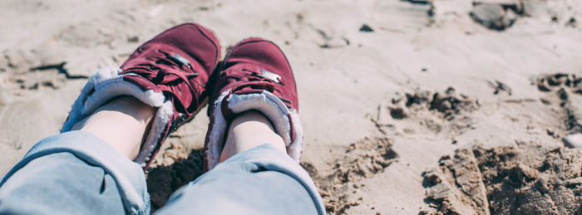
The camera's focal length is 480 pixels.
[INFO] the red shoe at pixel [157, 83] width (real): 9cm
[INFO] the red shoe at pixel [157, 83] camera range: 48cm
